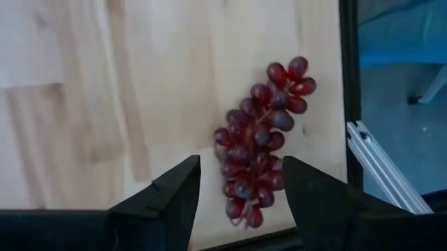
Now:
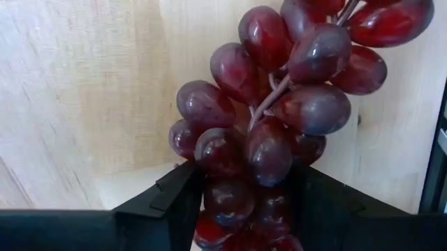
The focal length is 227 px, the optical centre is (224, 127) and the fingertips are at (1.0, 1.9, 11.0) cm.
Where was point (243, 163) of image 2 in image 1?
[252, 139]
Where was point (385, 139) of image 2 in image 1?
[318, 141]
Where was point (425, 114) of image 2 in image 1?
[337, 131]
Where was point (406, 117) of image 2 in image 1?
[326, 131]
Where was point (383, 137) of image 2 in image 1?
[317, 140]
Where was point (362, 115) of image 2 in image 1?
[305, 129]
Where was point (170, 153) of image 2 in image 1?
[215, 142]
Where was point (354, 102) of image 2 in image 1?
[296, 118]
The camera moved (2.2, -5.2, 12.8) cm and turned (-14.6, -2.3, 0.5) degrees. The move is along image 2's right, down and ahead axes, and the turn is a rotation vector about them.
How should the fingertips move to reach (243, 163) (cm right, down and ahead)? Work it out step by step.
Same point in image 1: (252, 139)
Lens distortion: small
Without the rotation = (252, 139) rotated by (14.6, 2.3, -0.5) degrees = (262, 80)
Parallax in y = 80 - 163 = -83 px
Pixels from centre = 80 - 127 = -47 px
Depth = (focal length × move down - pixels from centre × move ahead) / parallax = (227 × (-5.2) - (-47) × 12.8) / (-83) = (-1180.4 - (-601.6)) / (-83) = -578.8 / (-83) = 7.0 cm
Right of the camera = (x - centre x) × depth / focal length = (243 - 224) × 7.0 / 227 = 0.6 cm
Down from the camera = (y - centre y) × depth / focal length = (163 - 127) × 7.0 / 227 = 1.1 cm
From the fingertips = (right, down, depth) - fingertips = (0.6, 1.1, 7.0) - (1.0, 1.9, 11.0) = (-0.4, -0.8, -4.0) cm
Would closing now pinch that exact spot? no
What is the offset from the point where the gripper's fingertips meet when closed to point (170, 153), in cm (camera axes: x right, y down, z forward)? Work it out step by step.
Same point in image 1: (215, 142)
Lens distortion: small
Without the rotation = (215, 142) rotated by (14.6, 2.3, -0.5) degrees = (224, 84)
Parallax in y = 84 - 153 = -69 px
Pixels from centre = 84 - 127 = -43 px
Depth = (focal length × move down - pixels from centre × move ahead) / parallax = (227 × (-5.2) - (-43) × 12.8) / (-69) = (-1180.4 - (-550.4)) / (-69) = -630 / (-69) = 9.1 cm
Right of the camera = (x - centre x) × depth / focal length = (170 - 224) × 9.1 / 227 = -2.2 cm
Down from the camera = (y - centre y) × depth / focal length = (153 - 127) × 9.1 / 227 = 1.0 cm
From the fingertips = (right, down, depth) - fingertips = (-2.2, 1.0, 9.1) - (1.0, 1.9, 11.0) = (-3.2, -0.9, -1.9) cm
Would closing now pinch that exact spot? maybe
